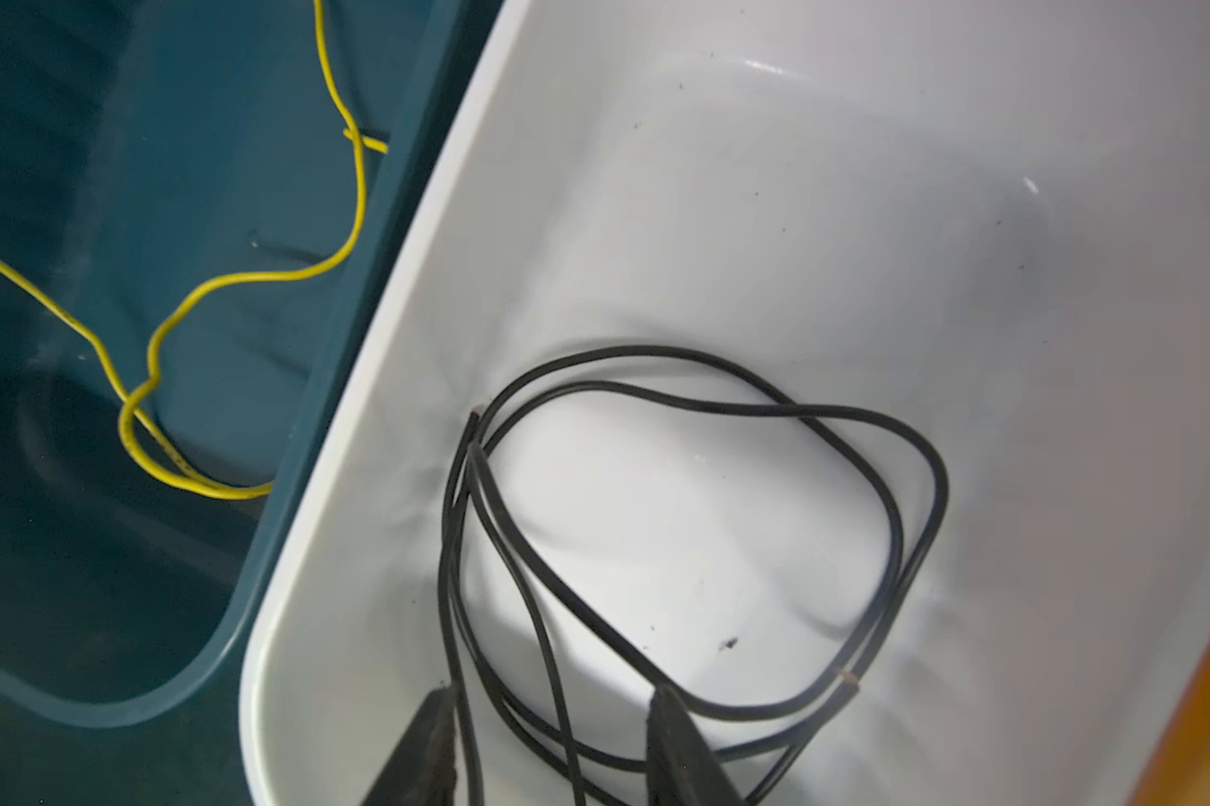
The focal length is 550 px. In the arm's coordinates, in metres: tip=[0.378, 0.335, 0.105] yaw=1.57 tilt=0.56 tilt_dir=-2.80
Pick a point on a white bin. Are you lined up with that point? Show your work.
White bin: pixel (383, 407)
Spot straight below the gripper: (597, 589)
Error right in the image ≈ -0.043 m
Error up in the image ≈ 0.052 m
Image right, in the arm's axes = (cos(yaw), sin(yaw)) = (cos(1.57), sin(1.57)) = (0.001, 1.000)
Image up, in the arm's axes = (-sin(yaw), cos(yaw)) = (-1.000, 0.001)
Move = error right × image right + error up × image up = -0.043 × (0.001, 1.000) + 0.052 × (-1.000, 0.001) = (-0.052, -0.043) m
New position = tip + move = (0.378, 0.335) + (-0.052, -0.043) = (0.326, 0.292) m
Length of the move = √((-0.052)² + (-0.043)²) = 0.067 m
Lined up (within 0.02 m)? 0.067 ≥ 0.02, so no
